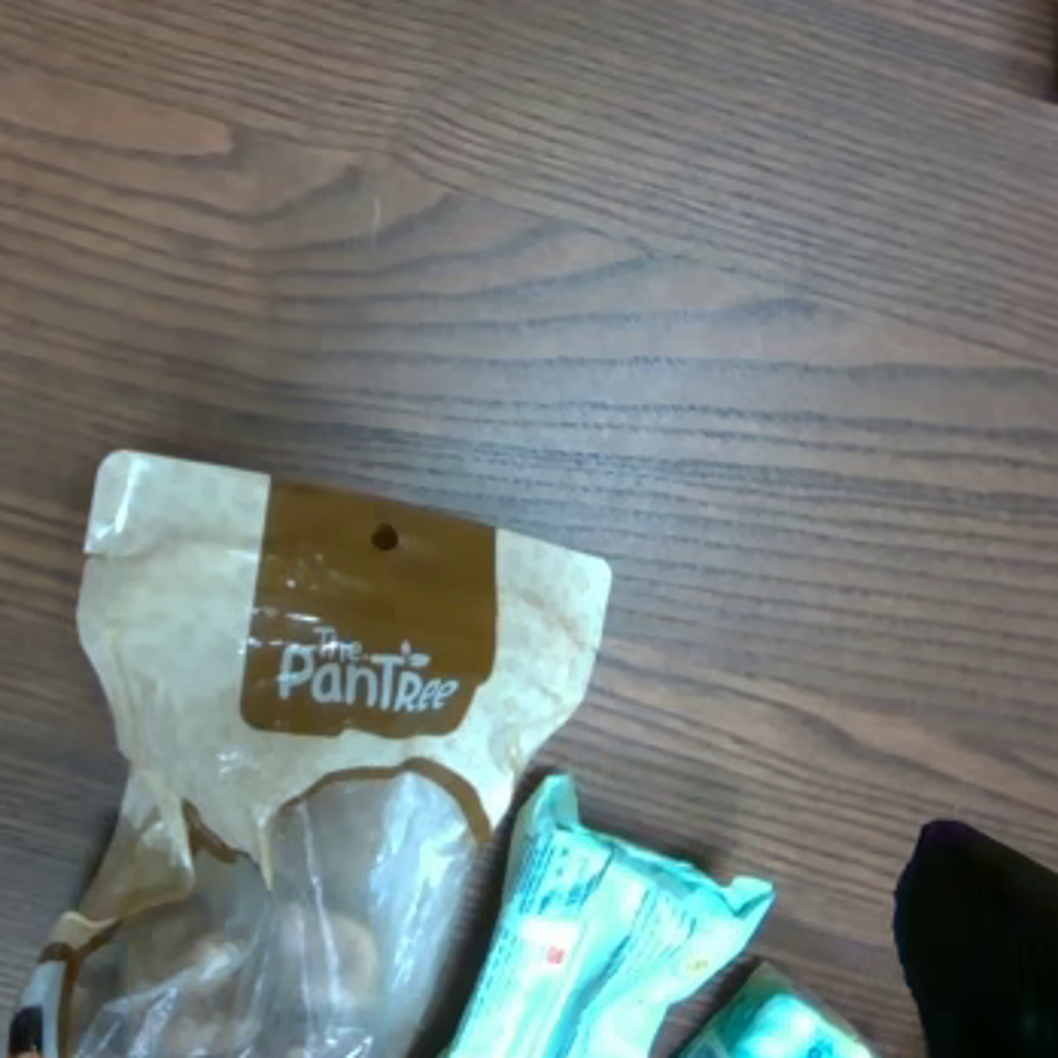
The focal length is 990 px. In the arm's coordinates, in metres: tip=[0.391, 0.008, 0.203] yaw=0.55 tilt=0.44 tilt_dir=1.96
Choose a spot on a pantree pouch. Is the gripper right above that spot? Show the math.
Pantree pouch: pixel (342, 639)
Where the gripper would land: (372, 636)
Offset right in the picture ≈ -0.007 m
Offset up in the picture ≈ 0.000 m
Picture right, in the arm's axes = (cos(yaw), sin(yaw)) = (cos(0.55), sin(0.55)) = (0.853, 0.523)
Picture up, in the arm's axes = (-sin(yaw), cos(yaw)) = (-0.523, 0.853)
Move = offset right × picture right + offset up × picture up = -0.007 × (0.853, 0.523) + 0.000 × (-0.523, 0.853) = (-0.006, -0.004) m
Target = tip + move = (0.391, 0.008) + (-0.006, -0.004) = (0.385, 0.004) m
Length of the move = √((-0.006)² + (-0.004)²) = 0.007 m
Lined up (within 0.02 m)? 0.007 < 0.02, so yes
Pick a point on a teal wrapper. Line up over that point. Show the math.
Teal wrapper: pixel (755, 1016)
Where the gripper would land: (372, 636)
Offset right in the picture ≈ 0.116 m
Offset up in the picture ≈ -0.119 m
Picture right, in the arm's axes = (cos(yaw), sin(yaw)) = (cos(0.55), sin(0.55)) = (0.853, 0.523)
Picture up, in the arm's axes = (-sin(yaw), cos(yaw)) = (-0.523, 0.853)
Move = offset right × picture right + offset up × picture up = 0.116 × (0.853, 0.523) + (-0.119) × (-0.523, 0.853) = (0.161, -0.041) m
Target = tip + move = (0.391, 0.008) + (0.161, -0.041) = (0.552, -0.033) m
Length of the move = √(0.161² + (-0.041)²) = 0.166 m
Lined up to begin with (within 0.02 m)? 0.166 ≥ 0.02, so no
